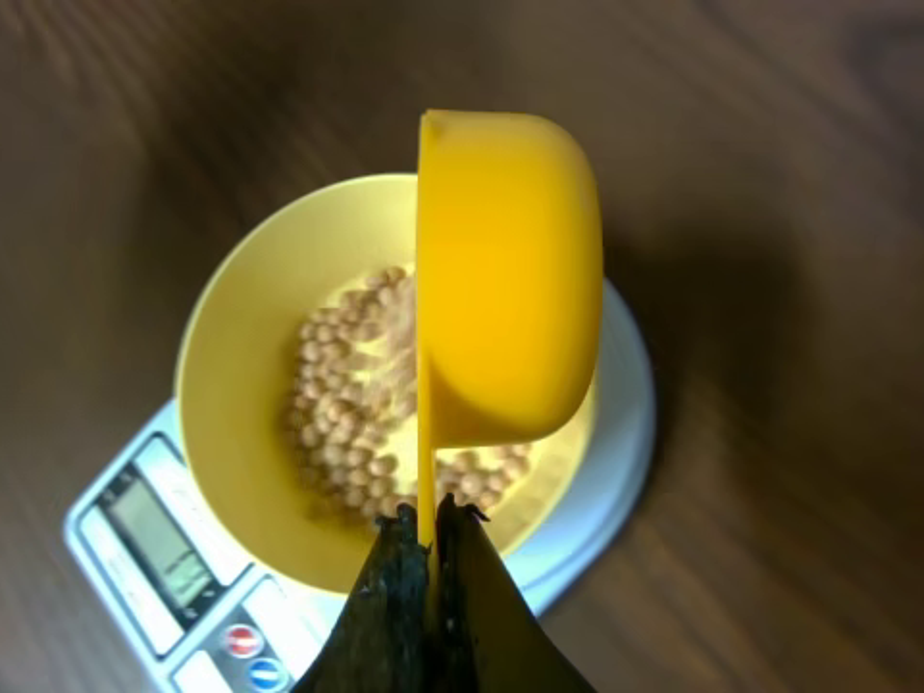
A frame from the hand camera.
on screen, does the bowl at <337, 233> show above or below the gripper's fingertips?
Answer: above
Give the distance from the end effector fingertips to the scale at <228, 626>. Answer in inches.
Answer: around 6.3 in
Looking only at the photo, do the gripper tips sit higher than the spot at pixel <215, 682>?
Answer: yes
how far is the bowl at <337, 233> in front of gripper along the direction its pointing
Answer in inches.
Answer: around 5.1 in
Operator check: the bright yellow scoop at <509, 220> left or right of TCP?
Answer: right
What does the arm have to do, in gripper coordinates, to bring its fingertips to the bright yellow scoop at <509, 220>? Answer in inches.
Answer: right: 0.6 in / up: 1.9 in / forward: 0.9 in
